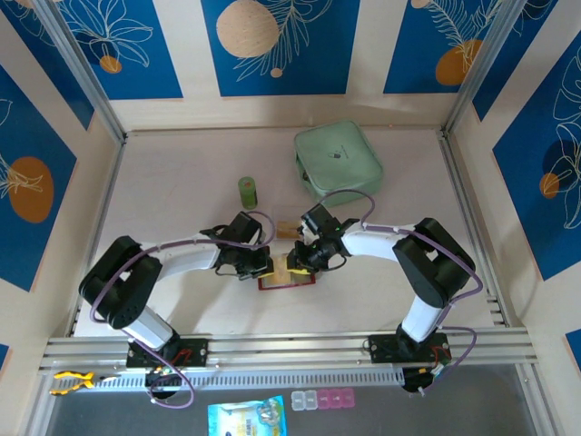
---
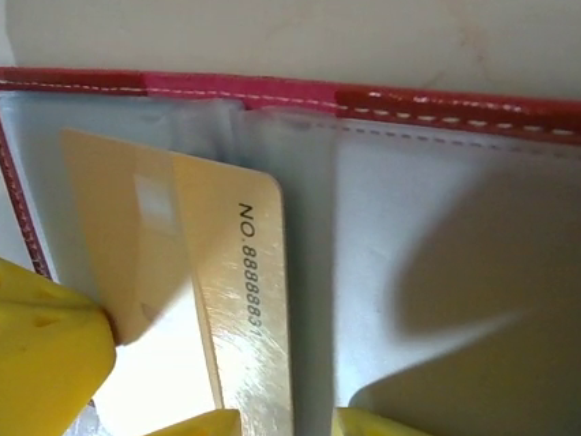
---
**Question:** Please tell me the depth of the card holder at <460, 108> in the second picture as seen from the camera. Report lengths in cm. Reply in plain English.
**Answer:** Approximately 6 centimeters.

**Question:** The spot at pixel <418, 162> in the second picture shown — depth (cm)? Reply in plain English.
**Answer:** 7 centimeters or so.

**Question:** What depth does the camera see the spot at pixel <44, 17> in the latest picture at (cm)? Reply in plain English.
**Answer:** The spot at pixel <44, 17> in the latest picture sits about 11 centimeters away.

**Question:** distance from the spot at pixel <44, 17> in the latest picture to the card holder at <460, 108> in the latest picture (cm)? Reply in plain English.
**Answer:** It comes to 9 centimeters.

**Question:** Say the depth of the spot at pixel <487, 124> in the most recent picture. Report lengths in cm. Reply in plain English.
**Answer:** 6 centimeters.

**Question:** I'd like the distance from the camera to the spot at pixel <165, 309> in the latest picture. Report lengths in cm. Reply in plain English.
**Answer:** Depth: 10 centimeters.

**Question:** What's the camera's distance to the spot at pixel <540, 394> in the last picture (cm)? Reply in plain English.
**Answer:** 7 centimeters, roughly.

